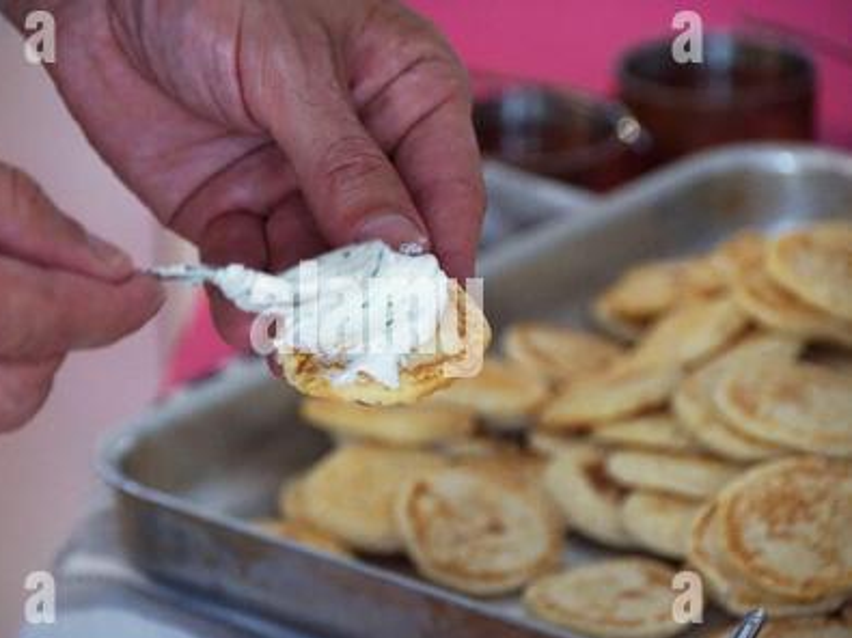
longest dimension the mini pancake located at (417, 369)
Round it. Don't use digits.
Two inches.
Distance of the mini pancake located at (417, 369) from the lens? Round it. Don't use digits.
Twenty-eight inches.
